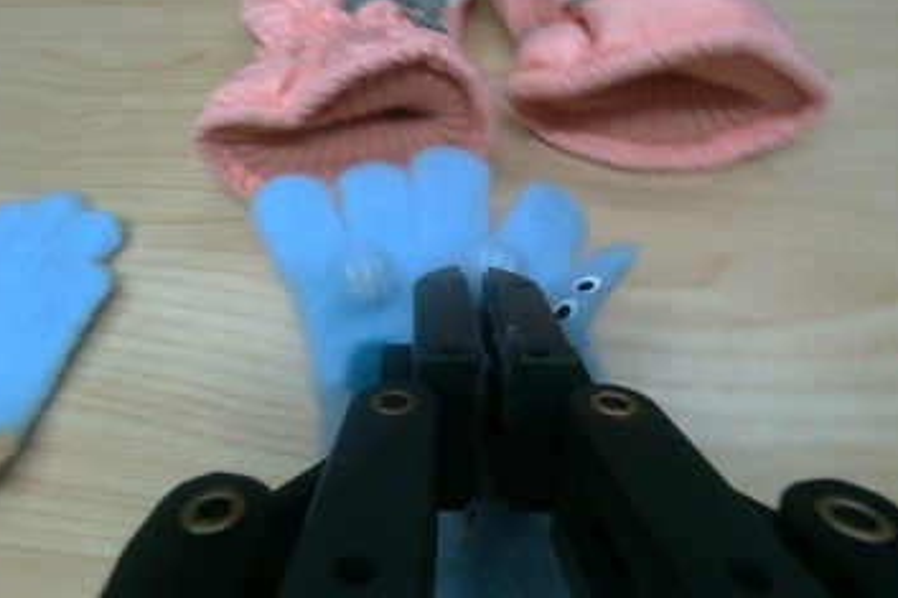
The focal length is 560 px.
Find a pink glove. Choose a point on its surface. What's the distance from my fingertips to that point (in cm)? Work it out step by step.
Where the fingertips would meet: pixel (460, 324), depth ≈ 11.2 cm
Pink glove: pixel (672, 105), depth ≈ 19.1 cm
Ahead = object depth - fingertip depth = 19.1 - 11.2 = 7.9 cm
Right of the fingertips ≈ 8.0 cm
Down from the fingertips ≈ -7.1 cm
Distance = √(ahead² + right² + down²) = √(7.9² + 8.0² + (-7.1)²) = 13.3 cm
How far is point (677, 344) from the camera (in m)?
0.16
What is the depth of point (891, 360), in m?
0.15
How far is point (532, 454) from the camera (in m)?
0.07
